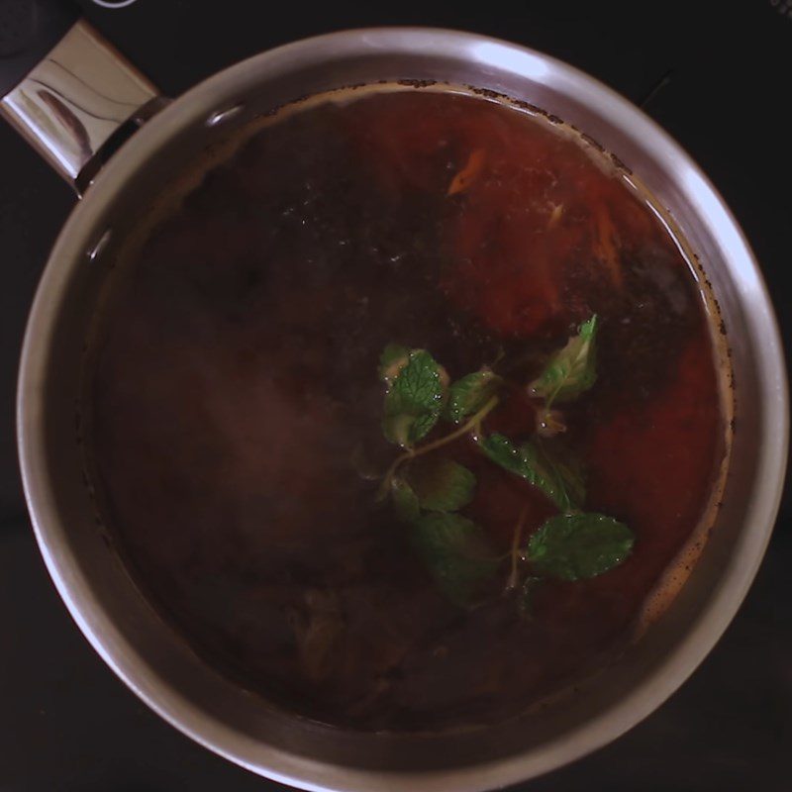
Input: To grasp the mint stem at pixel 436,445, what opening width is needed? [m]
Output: About 0.002 metres, judging by the image.
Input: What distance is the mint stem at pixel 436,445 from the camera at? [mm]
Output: That's 373 millimetres.
